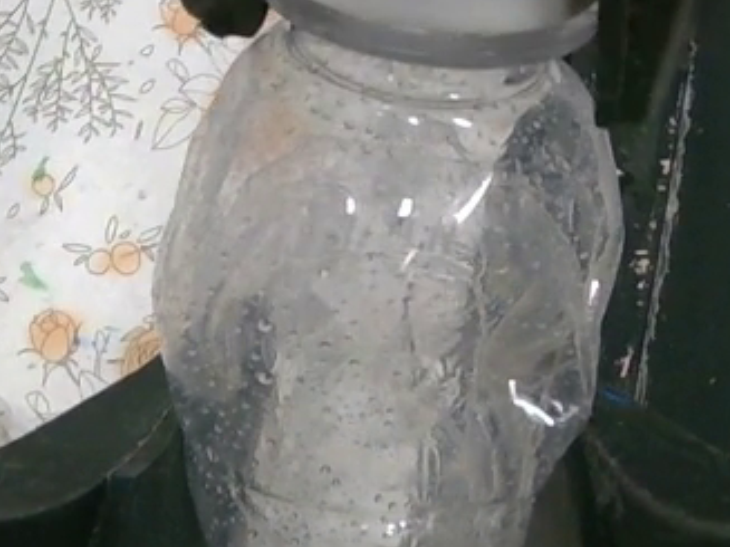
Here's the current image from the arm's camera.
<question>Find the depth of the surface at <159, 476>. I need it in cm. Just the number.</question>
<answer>8.7</answer>
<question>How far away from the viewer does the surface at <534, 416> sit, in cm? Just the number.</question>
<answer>8.7</answer>
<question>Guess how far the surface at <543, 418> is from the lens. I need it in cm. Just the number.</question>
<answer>8.8</answer>
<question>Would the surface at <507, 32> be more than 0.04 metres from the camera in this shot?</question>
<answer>yes</answer>
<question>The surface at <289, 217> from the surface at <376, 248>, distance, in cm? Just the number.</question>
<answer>0.8</answer>
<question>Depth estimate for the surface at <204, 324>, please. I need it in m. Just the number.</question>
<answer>0.086</answer>
